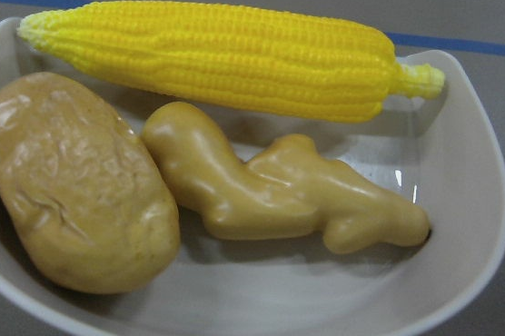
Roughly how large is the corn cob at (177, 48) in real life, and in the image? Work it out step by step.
Actual size ≈ 19.8 cm
Opposite edges: (19, 26), (443, 85)
Size in the image = √((443 - 19)² + (85 - 26)²) = 428 px
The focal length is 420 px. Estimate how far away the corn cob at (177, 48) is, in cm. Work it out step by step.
Distance from the camera = focal length · actual size / size in the image = 420 · 19.8 / 428 = 19.4 cm
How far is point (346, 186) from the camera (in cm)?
17.8
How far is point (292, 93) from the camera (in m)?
0.191
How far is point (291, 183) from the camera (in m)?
0.177
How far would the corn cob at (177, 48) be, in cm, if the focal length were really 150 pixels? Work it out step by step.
Distance from the camera = focal length · actual size / size in the image = 150 · 19.8 / 428 = 6.9 cm
